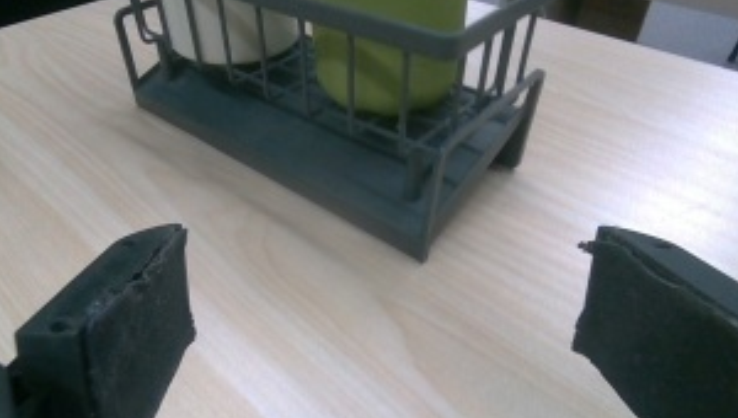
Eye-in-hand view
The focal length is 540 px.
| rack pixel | (x=333, y=156) |
